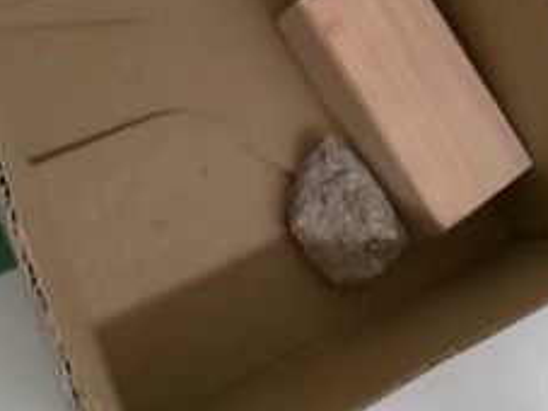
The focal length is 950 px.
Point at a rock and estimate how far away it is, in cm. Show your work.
Location: (348, 226)
Edge pixels: (302, 165), (383, 270)
Size in the image = sqrt((383 - 302)^2 + (270 - 165)^2) = 133 px
Actual size ≈ 6.1 cm
Distance from the camera = focal length * actual size / size in the image = 950 * 6.1 / 133 = 43.6 cm
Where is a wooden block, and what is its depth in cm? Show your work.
Location: (375, 44)
Edge pixels: (345, 131), (466, 55)
Size in the image = sqrt((466 - 345)^2 + (131 - 55)^2) = 143 px
Actual size ≈ 6.7 cm
Distance from the camera = focal length * actual size / size in the image = 950 * 6.7 / 143 = 44.5 cm
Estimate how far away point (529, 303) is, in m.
0.375
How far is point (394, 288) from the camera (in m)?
0.460
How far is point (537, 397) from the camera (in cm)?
48.6
